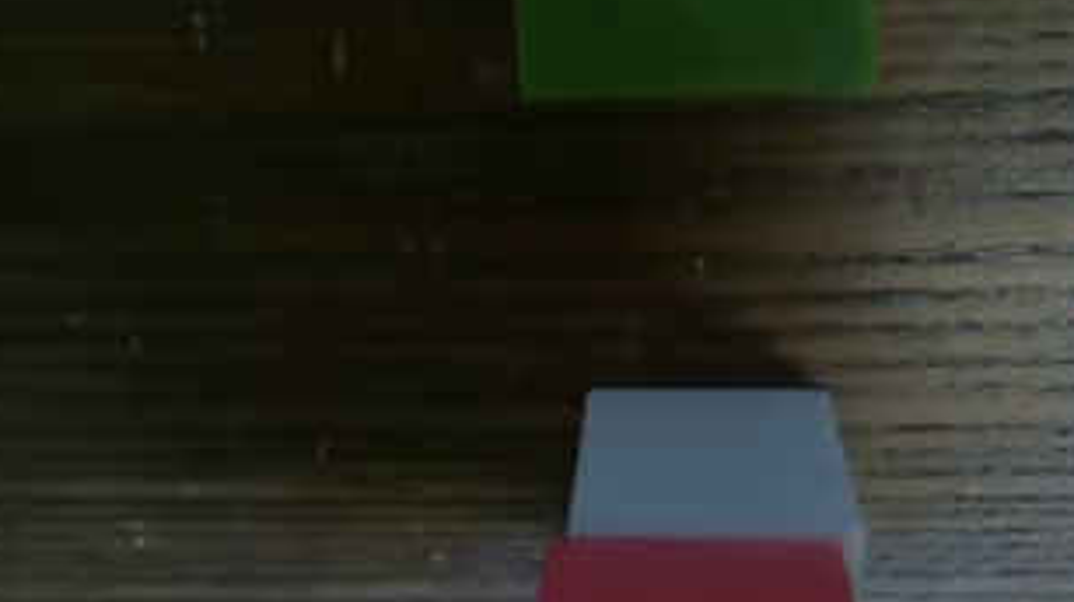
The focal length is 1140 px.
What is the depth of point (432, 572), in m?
0.13
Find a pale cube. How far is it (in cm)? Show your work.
Pixel: (708, 463)
Edge pixels: (578, 450), (855, 490)
Apparent size = sqrt((855 - 578)^2 + (490 - 450)^2) = 280 px
Physical size ≈ 2.6 cm
Depth = focal length * physical size / apparent size = 1140 * 2.6 / 280 = 10.6 cm
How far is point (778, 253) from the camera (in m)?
0.12
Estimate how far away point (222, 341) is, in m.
0.12
